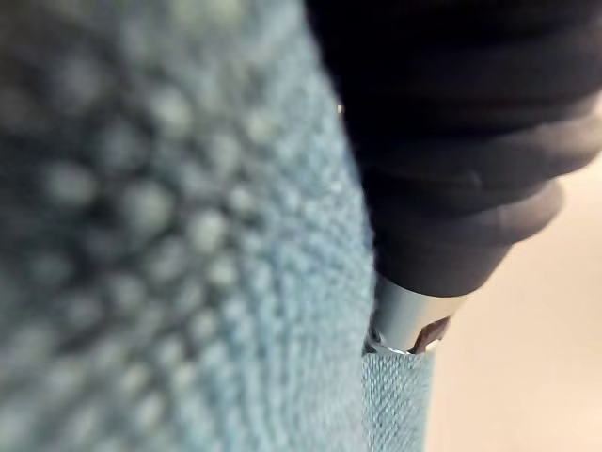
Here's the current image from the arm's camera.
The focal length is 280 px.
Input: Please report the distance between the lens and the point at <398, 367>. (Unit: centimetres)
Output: Looks like 10.2 centimetres.
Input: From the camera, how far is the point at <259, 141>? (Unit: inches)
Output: Close to 1.7 inches.
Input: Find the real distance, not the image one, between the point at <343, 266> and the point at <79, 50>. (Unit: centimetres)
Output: My estimate is 5.6 centimetres.
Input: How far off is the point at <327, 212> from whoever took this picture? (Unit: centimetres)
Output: Roughly 6.0 centimetres from the viewpoint.
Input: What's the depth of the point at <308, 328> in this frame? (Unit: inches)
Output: It's 2.3 inches away.
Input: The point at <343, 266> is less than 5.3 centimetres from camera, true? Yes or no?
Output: No
